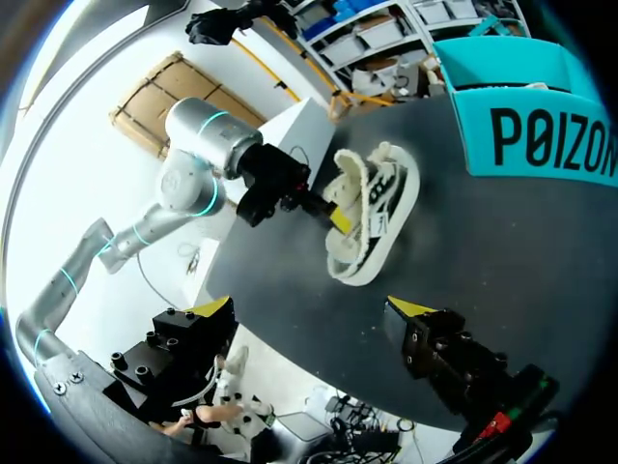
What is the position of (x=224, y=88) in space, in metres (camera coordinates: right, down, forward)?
(-0.728, -1.200, 1.326)

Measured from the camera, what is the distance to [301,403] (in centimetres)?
90.6

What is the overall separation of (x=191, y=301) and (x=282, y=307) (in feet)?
3.396

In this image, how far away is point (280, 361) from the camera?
117.3cm

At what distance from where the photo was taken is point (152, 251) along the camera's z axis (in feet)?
3.791

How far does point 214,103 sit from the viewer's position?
1.285 m

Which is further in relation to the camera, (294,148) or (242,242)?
(242,242)

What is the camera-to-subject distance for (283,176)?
273 mm

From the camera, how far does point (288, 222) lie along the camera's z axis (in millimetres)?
522

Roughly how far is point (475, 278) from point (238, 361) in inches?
70.18

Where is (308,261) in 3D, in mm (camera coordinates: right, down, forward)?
(-3, 63, 407)

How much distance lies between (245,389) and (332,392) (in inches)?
36.03

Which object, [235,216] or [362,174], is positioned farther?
[235,216]

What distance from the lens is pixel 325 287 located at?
0.348 meters

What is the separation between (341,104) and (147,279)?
8.403 ft

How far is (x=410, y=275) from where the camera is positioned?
261 mm

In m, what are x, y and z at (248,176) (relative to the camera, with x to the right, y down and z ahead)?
(-0.088, -0.076, 0.278)

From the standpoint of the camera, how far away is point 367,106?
1880 millimetres

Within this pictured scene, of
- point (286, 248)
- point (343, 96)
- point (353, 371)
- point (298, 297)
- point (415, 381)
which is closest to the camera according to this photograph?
point (415, 381)

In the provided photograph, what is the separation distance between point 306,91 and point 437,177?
7.166 feet

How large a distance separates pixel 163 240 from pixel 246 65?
71.51 inches

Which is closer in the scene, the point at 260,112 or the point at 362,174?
the point at 362,174

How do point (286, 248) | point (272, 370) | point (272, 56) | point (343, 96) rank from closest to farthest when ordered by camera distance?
point (286, 248), point (272, 370), point (272, 56), point (343, 96)
